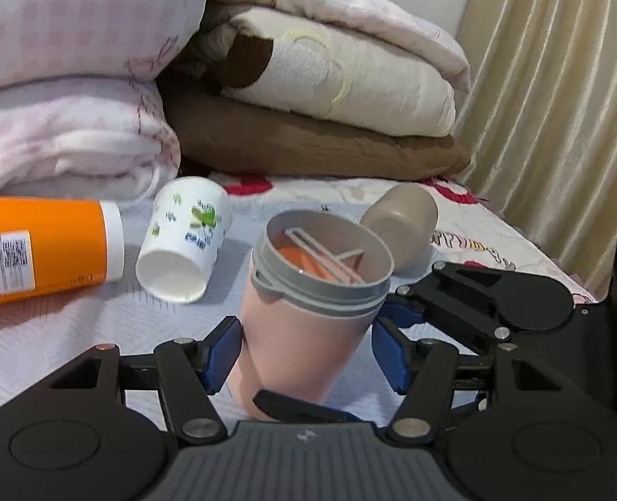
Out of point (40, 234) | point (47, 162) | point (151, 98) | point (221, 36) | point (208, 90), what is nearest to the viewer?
point (40, 234)

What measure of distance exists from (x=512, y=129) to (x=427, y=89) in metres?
0.617

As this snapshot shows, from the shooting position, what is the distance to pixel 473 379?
9.2cm

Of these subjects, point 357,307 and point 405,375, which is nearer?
point 405,375

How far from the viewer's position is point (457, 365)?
0.086m

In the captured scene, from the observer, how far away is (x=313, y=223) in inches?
6.61

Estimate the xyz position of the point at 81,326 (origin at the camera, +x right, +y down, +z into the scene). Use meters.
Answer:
(-0.152, 0.052, 0.202)

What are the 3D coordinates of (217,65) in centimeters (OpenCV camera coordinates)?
(-12.8, -26.0, 44.4)

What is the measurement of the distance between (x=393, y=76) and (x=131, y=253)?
1.665 ft

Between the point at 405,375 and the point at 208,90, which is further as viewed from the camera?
the point at 208,90

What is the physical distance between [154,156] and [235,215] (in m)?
0.111

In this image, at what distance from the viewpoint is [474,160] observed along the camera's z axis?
1.198 m

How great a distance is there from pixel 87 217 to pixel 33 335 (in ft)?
0.295

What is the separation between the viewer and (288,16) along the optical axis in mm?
444

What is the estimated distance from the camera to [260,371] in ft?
0.521

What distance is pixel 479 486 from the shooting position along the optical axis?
43mm

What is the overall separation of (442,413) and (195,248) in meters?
0.207

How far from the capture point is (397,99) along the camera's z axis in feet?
1.898

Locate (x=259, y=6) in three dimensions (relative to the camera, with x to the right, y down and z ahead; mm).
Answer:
(-71, -354, 429)

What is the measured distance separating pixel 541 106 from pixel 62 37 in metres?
1.228

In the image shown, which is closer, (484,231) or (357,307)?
(357,307)

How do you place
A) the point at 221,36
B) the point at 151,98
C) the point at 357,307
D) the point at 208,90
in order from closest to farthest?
1. the point at 357,307
2. the point at 151,98
3. the point at 221,36
4. the point at 208,90

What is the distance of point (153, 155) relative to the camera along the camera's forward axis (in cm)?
34.5
